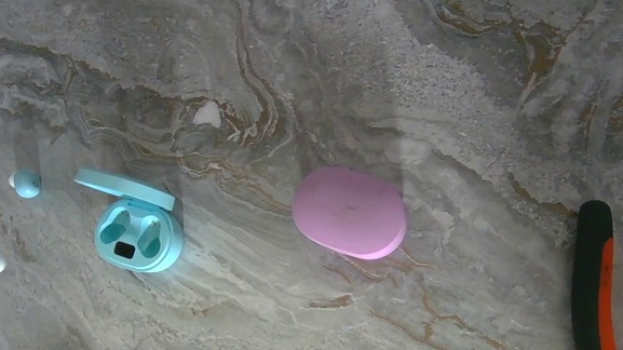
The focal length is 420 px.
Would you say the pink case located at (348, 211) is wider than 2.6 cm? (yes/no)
yes

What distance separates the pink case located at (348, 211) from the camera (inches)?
8.1 in

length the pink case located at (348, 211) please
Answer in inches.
2.3 in

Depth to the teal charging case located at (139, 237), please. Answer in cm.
25.4 cm

